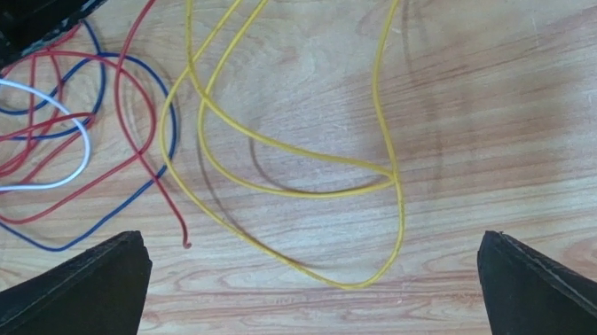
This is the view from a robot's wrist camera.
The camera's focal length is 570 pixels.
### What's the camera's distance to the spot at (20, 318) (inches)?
approx. 3.5 in

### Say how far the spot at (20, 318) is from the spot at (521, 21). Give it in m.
approx. 0.185 m

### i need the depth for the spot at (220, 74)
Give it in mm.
approx. 246 mm

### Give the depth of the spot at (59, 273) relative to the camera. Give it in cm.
approx. 11.2 cm

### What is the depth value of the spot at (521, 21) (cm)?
approx. 20.4 cm

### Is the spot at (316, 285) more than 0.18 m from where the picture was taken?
yes

